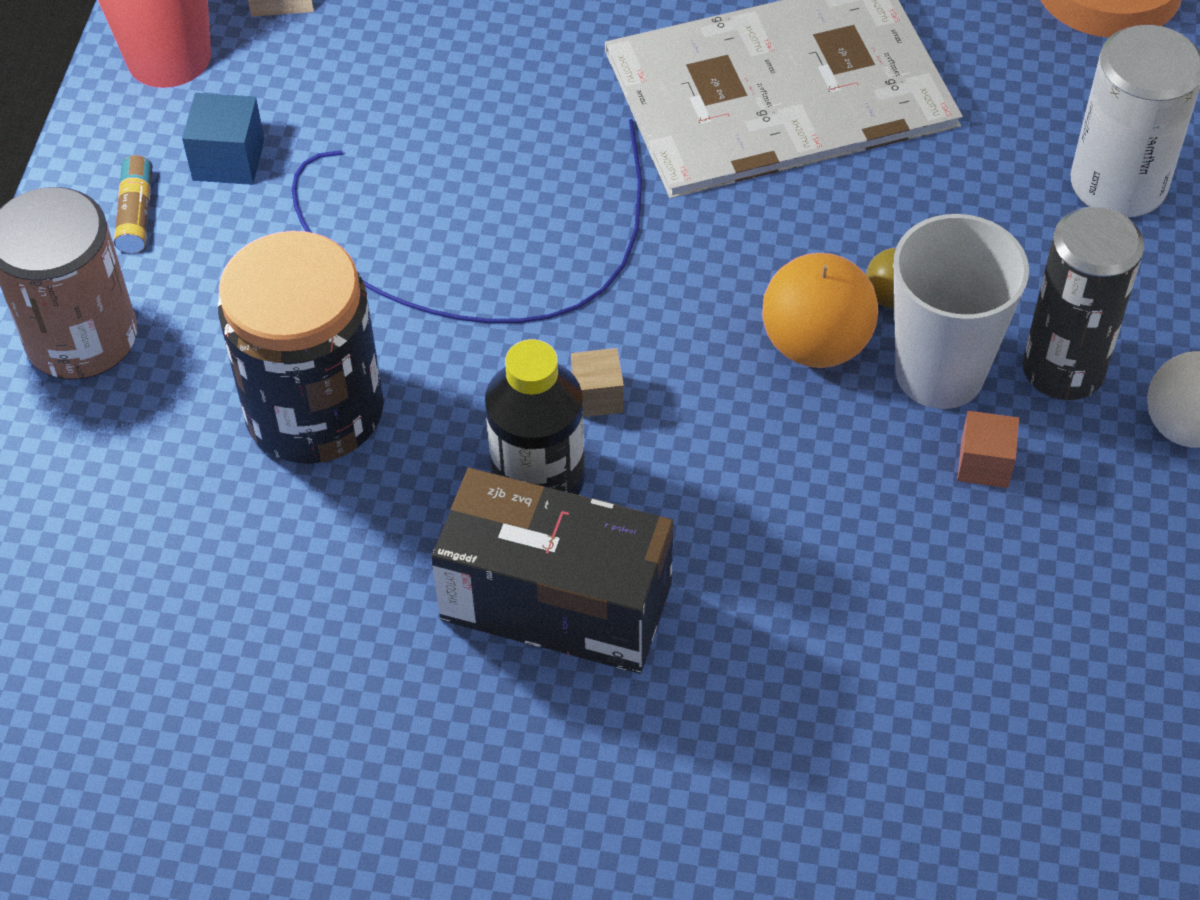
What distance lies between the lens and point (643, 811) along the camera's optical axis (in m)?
1.23

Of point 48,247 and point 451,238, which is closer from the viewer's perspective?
point 48,247

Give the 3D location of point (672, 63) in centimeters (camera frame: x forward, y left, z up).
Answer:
(154.8, -5.1, 27.4)

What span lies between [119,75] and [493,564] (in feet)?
1.78

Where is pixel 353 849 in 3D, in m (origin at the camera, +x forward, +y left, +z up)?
(1.223, 0.138, -0.223)

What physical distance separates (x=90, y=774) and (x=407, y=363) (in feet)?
1.10

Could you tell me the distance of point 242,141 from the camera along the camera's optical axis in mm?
1468

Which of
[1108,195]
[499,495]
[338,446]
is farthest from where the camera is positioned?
[1108,195]

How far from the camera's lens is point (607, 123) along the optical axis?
5.021 ft

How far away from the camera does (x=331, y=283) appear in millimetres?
1285

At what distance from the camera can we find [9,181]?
8.936ft

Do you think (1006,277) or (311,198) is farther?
(311,198)

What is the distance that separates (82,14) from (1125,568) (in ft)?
6.46

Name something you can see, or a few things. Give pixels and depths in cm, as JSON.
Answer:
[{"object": "can", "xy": [64, 283], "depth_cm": 132.8}]

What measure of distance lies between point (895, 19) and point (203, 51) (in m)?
0.49

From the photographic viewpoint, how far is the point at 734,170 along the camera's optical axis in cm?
149.1

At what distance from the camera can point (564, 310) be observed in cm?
143.3

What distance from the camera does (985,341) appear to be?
132.2 centimetres
